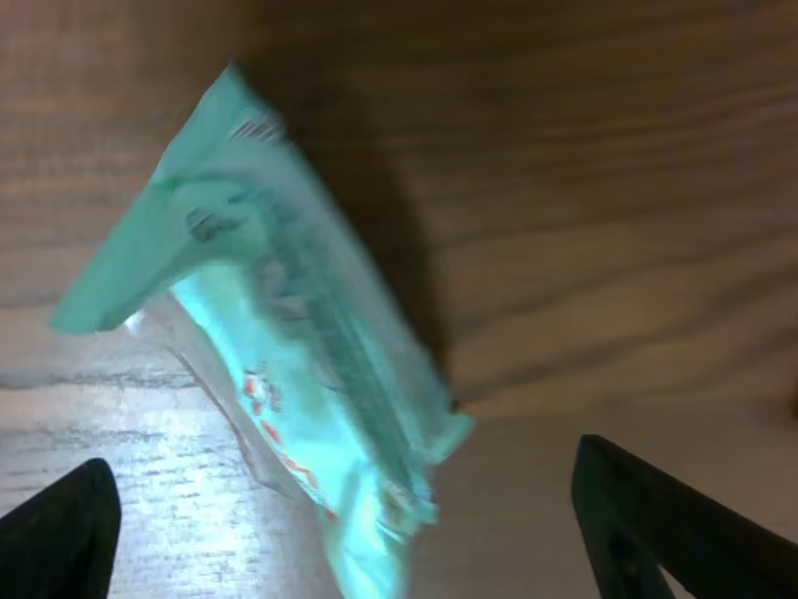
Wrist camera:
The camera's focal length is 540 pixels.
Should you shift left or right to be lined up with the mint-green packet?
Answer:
Left
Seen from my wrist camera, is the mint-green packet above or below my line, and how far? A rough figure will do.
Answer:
Up by 1 inch
